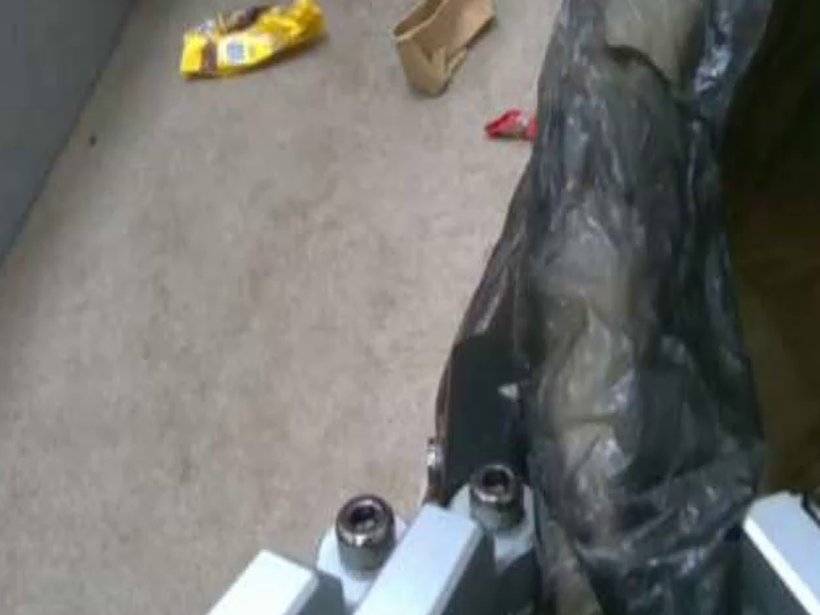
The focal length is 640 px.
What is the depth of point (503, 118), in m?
0.733
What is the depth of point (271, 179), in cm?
71.3
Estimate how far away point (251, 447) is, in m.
0.524
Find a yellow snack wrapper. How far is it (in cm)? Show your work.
Location: (237, 41)
Edge pixels: (182, 54), (325, 21)
Span in pixels = sqrt((325 - 182)**2 + (54 - 21)**2) = 147 px
Actual span ~ 18.9 cm
Depth = focal length * actual span / span in pixels = 640 * 18.9 / 147 = 82.3 cm
